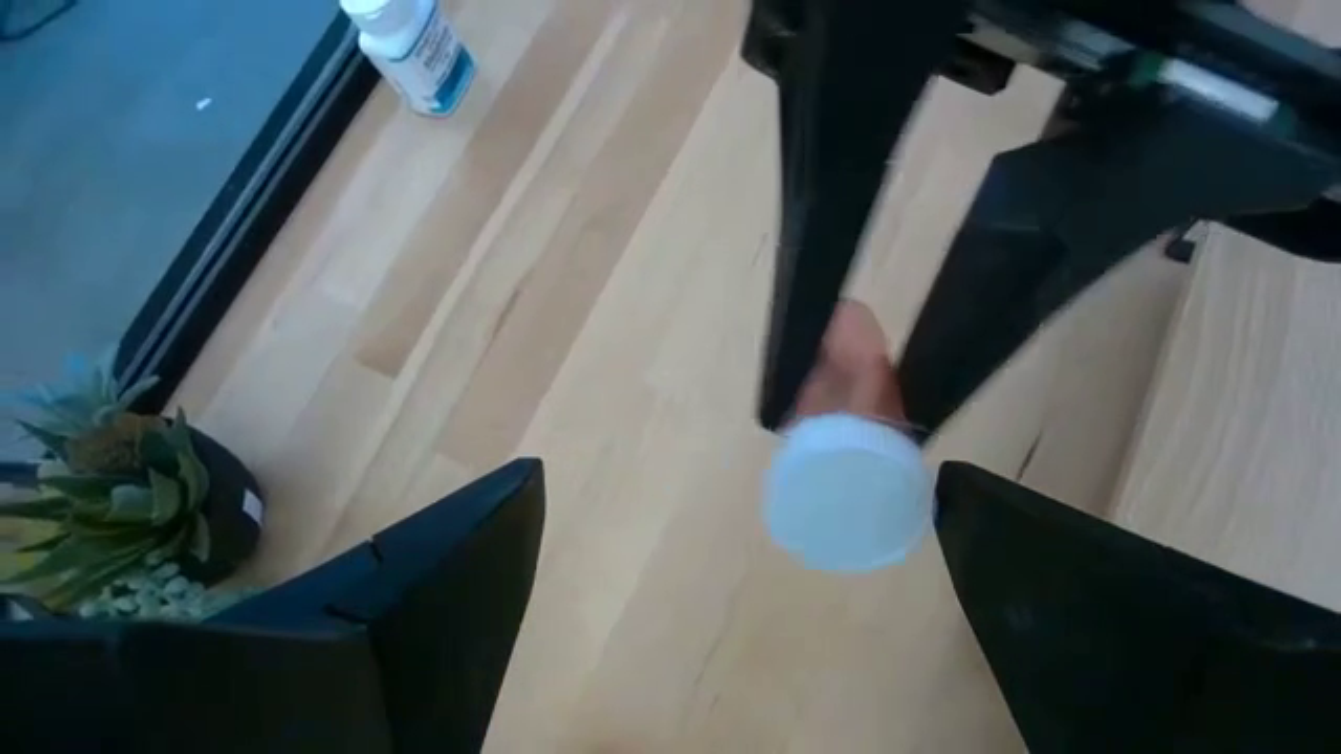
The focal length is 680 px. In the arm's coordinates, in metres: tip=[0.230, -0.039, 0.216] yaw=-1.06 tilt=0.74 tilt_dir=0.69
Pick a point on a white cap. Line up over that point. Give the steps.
White cap: at (849, 505)
Where the gripper would land: (779, 600)
Offset right in the image ≈ 0.017 m
Offset up in the image ≈ -0.002 m
Image right, in the arm's axes = (cos(yaw), sin(yaw)) = (cos(-1.06), sin(-1.06)) = (0.489, -0.872)
Image up, in the arm's axes = (-sin(yaw), cos(yaw)) = (0.872, 0.489)
Move = offset right × image right + offset up × image up = 0.017 × (0.489, -0.872) + (-0.002) × (0.872, 0.489) = (0.007, -0.016) m
New position = tip + move = (0.230, -0.039) + (0.007, -0.016) = (0.237, -0.055) m
Distance to move = √(0.007² + (-0.016)²) = 0.017 m
Lined up before moving (within 0.02 m)? 0.017 < 0.02, so yes
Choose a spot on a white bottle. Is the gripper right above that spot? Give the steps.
White bottle: at (411, 45)
Where the gripper would land: (779, 600)
Offset right in the image ≈ -0.201 m
Offset up in the image ≈ 0.324 m
Image right, in the arm's axes = (cos(yaw), sin(yaw)) = (cos(-1.06), sin(-1.06)) = (0.489, -0.872)
Image up, in the arm's axes = (-sin(yaw), cos(yaw)) = (0.872, 0.489)
Move = offset right × image right + offset up × image up = -0.201 × (0.489, -0.872) + 0.324 × (0.872, 0.489) = (0.184, 0.334) m
New position = tip + move = (0.230, -0.039) + (0.184, 0.334) = (0.414, 0.295) m
Distance to move = √(0.184² + 0.334²) = 0.381 m
Lined up (within 0.02 m)? 0.381 ≥ 0.02, so no
